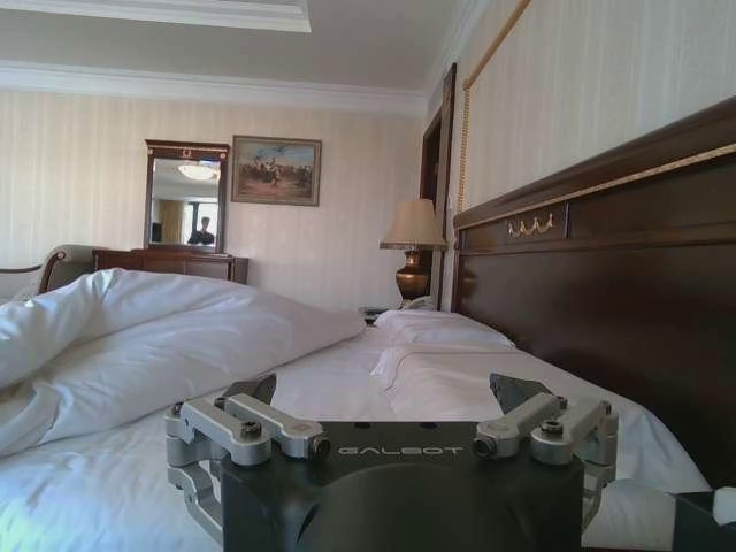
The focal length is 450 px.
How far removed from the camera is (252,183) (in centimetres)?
413.1

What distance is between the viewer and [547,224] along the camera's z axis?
4.455 ft

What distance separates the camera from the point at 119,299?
972 mm

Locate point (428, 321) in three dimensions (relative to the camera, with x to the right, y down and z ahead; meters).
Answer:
(0.267, 0.169, 1.818)

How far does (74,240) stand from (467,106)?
3631 mm

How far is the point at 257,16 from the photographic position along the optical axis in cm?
312.5

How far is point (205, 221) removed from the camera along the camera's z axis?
410.8 cm

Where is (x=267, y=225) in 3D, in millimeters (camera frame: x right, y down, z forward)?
(-873, -495, 4160)

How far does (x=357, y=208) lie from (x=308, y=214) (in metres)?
0.449

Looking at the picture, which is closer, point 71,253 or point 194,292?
point 194,292

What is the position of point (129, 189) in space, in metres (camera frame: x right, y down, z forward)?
(-2.127, -0.828, 4.099)

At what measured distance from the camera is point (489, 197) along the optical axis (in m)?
2.105

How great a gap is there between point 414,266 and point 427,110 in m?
1.944

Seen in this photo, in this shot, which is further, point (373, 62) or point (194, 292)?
point (373, 62)

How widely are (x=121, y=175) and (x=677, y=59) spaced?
14.098 feet

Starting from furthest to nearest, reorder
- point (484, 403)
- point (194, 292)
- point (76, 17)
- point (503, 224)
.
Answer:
point (76, 17) > point (503, 224) > point (194, 292) > point (484, 403)

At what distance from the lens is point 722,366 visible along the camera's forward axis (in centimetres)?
72.0

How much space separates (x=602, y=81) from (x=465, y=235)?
1188 mm

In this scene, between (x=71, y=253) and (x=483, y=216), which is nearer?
(x=483, y=216)

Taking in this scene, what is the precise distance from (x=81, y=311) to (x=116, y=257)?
10.251 ft

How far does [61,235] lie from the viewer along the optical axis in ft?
13.425

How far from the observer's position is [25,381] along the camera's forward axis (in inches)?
30.23

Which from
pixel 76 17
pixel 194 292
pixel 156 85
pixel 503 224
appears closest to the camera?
pixel 194 292
